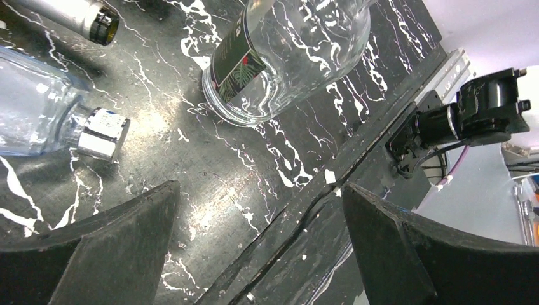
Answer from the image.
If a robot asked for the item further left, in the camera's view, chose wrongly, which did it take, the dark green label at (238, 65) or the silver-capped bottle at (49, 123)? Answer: the dark green label
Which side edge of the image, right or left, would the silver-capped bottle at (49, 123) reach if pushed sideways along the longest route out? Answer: right
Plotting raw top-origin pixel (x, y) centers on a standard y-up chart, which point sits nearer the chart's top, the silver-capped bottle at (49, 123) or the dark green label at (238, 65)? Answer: the silver-capped bottle
